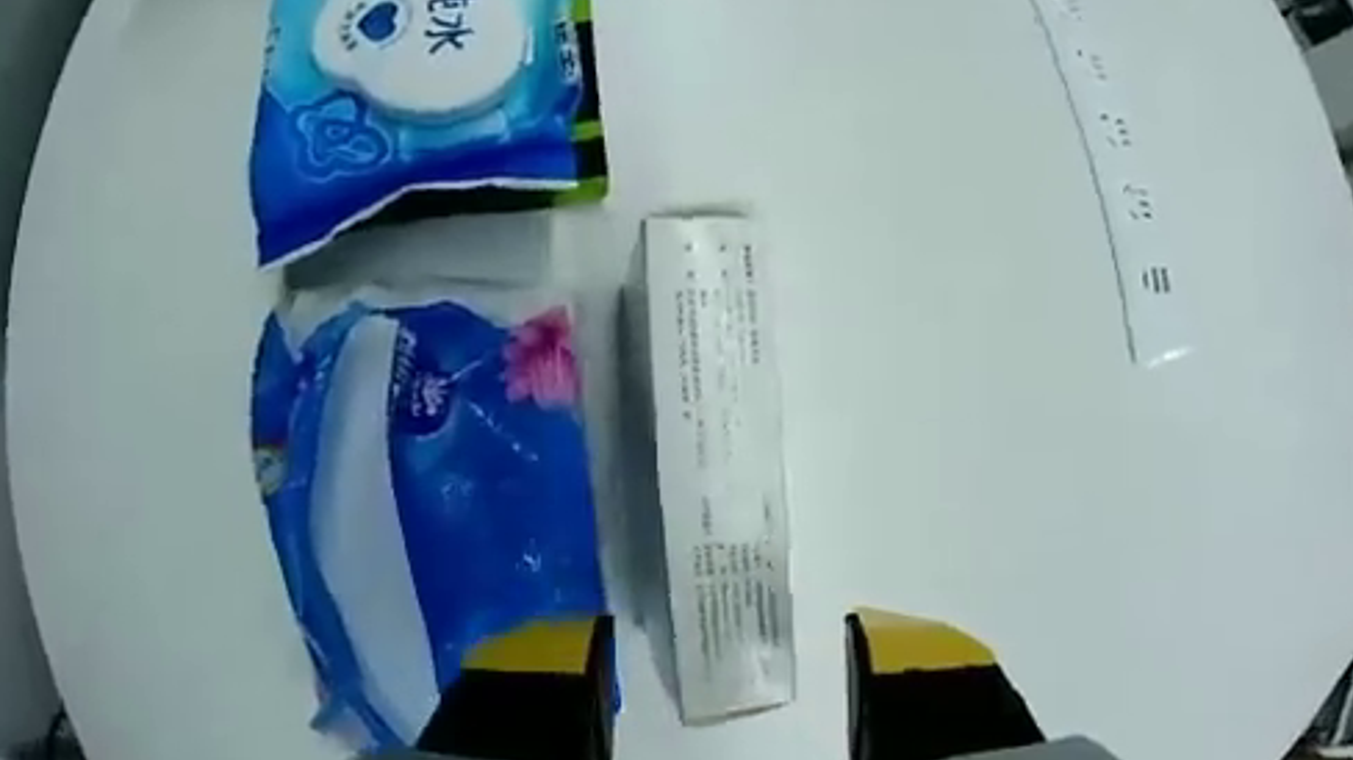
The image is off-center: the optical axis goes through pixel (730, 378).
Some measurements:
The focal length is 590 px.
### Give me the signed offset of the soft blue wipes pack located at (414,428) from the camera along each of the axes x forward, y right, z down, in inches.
(4.6, -2.8, 0.6)

